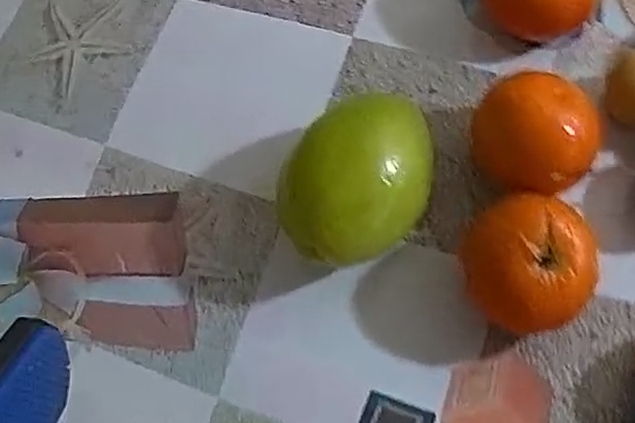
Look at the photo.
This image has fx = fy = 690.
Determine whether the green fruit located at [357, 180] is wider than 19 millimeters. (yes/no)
yes
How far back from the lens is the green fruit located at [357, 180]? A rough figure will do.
7 inches
